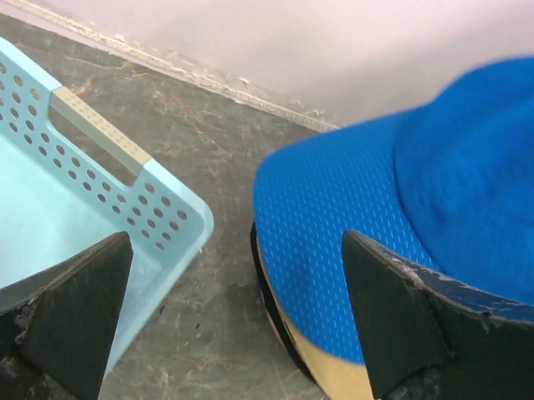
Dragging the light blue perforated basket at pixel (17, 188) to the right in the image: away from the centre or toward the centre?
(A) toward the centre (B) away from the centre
(A)
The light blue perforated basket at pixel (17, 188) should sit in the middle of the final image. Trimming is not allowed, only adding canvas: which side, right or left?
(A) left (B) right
(A)
